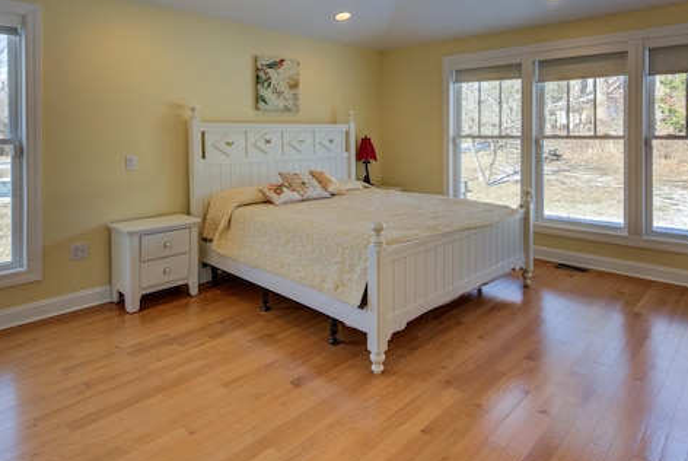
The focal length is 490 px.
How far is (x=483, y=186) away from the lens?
5.39 metres

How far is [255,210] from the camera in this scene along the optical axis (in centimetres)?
386

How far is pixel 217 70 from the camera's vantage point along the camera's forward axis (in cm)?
438

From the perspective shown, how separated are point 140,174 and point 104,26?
1.12 m

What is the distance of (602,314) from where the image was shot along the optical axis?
3.43m

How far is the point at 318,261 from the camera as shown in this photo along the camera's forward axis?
305 cm

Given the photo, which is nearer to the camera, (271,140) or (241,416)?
(241,416)

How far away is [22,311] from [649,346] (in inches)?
162

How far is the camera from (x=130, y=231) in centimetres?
354

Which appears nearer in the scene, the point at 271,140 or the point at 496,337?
the point at 496,337

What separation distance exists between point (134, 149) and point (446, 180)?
10.8 feet

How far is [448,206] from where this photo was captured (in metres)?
3.92

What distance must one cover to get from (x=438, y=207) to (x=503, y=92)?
197 cm

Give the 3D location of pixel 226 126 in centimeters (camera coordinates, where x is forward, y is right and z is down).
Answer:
(437, -104, -93)

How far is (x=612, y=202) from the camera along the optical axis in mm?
4470

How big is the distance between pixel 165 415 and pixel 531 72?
4.34 metres

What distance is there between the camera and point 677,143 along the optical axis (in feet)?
13.2

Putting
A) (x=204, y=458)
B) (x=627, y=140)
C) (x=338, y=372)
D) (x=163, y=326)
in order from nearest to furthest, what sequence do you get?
(x=204, y=458) → (x=338, y=372) → (x=163, y=326) → (x=627, y=140)

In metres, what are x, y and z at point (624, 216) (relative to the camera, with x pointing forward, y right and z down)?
(4.37, 2.57, -0.13)

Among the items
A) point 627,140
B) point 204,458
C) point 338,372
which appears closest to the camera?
point 204,458

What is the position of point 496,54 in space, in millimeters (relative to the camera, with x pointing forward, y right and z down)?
(4926, 1574, -1810)

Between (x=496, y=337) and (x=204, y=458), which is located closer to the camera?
(x=204, y=458)

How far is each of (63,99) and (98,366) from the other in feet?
6.33
